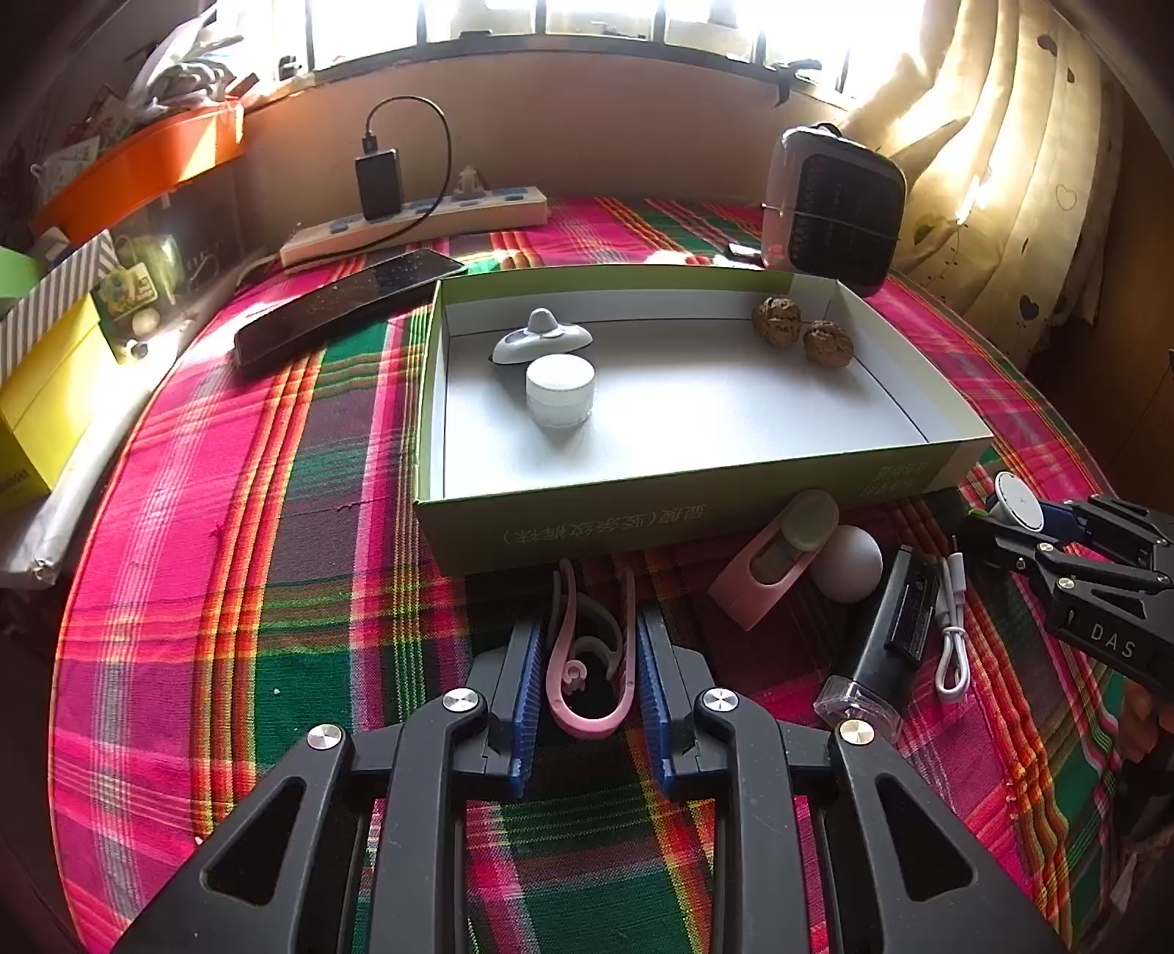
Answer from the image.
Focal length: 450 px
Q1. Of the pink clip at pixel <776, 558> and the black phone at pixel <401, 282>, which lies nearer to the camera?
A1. The pink clip.

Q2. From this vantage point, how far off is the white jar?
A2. 165 millimeters.

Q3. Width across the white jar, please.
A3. 25 millimeters.

